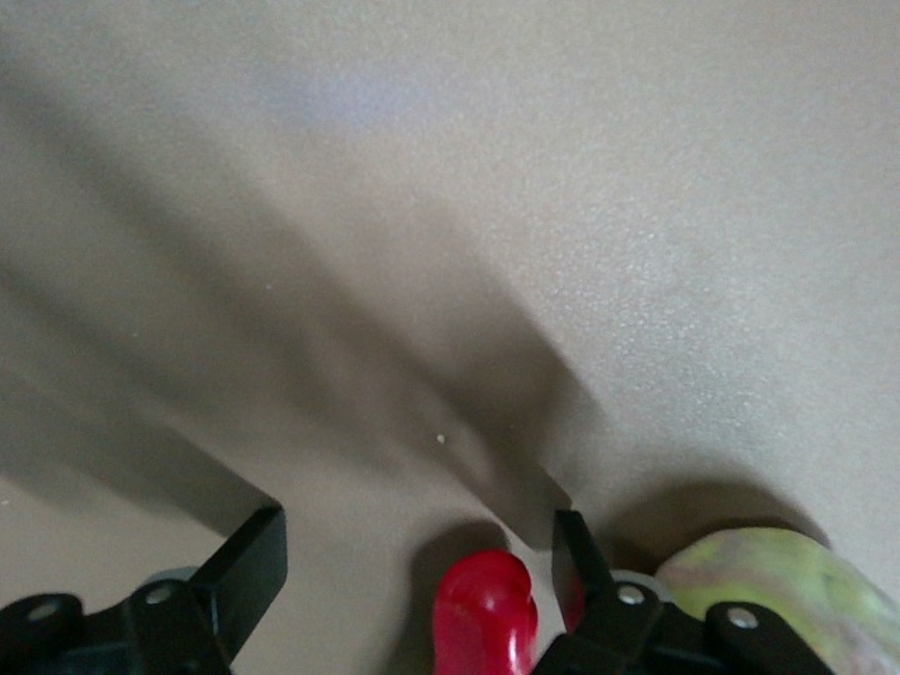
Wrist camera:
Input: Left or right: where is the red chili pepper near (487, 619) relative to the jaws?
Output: right
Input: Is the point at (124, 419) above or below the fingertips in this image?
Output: above
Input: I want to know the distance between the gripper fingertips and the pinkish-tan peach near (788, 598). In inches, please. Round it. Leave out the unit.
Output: 4
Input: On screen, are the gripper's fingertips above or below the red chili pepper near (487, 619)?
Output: above
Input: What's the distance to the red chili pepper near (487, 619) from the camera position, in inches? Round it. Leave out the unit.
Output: 5
